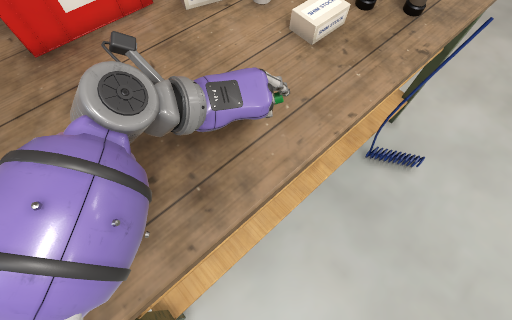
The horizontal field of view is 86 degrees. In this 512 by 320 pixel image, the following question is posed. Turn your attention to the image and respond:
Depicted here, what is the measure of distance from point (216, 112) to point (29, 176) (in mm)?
184

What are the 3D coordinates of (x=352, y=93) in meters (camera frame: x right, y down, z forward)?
(0.203, -0.140, 0.576)

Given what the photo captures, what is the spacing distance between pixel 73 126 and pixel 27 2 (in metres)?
0.499

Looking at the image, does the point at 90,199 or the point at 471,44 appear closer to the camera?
the point at 90,199

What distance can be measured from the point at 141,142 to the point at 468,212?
1.615m

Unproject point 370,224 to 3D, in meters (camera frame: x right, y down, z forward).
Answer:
(0.570, 0.321, 1.364)

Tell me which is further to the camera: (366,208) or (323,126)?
(366,208)

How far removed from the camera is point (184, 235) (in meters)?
0.431

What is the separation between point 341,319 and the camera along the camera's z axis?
117.1 centimetres

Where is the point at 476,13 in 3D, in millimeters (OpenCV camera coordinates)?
(576, -383, 716)

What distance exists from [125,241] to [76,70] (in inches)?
21.00

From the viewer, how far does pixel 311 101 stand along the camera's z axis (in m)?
0.562

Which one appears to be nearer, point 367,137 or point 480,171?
point 367,137

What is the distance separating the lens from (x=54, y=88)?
1.826ft

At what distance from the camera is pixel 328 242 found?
4.322 ft

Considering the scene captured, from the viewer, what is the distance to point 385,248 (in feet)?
4.307

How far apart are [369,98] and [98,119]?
51.2cm

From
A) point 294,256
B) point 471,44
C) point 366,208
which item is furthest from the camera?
point 471,44

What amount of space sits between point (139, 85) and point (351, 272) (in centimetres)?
128.6

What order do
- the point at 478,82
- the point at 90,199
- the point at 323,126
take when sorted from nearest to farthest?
the point at 90,199, the point at 323,126, the point at 478,82

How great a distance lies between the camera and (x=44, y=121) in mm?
520

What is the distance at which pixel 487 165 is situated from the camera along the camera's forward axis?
1.540 meters

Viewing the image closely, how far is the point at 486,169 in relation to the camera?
5.012ft
